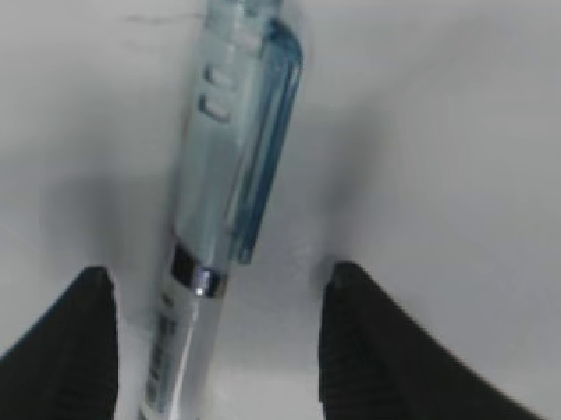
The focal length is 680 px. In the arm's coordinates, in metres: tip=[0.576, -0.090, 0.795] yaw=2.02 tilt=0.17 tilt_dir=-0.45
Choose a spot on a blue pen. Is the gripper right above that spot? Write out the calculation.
Blue pen: pixel (219, 212)
Where the gripper would land: (213, 285)
Error right in the picture ≈ 0.002 m
Error up in the picture ≈ 0.017 m
Picture right, in the arm's axes = (cos(yaw), sin(yaw)) = (cos(2.02), sin(2.02)) = (-0.434, 0.901)
Picture up, in the arm's axes = (-sin(yaw), cos(yaw)) = (-0.901, -0.434)
Move = error right × picture right + error up × picture up = 0.002 × (-0.434, 0.901) + 0.017 × (-0.901, -0.434) = (-0.016, -0.006) m
Goal = tip + move = (0.576, -0.090) + (-0.016, -0.006) = (0.560, -0.096) m
Length of the move = √((-0.016)² + (-0.006)²) = 0.017 m
Lined up (within 0.02 m)? 0.017 < 0.02, so yes
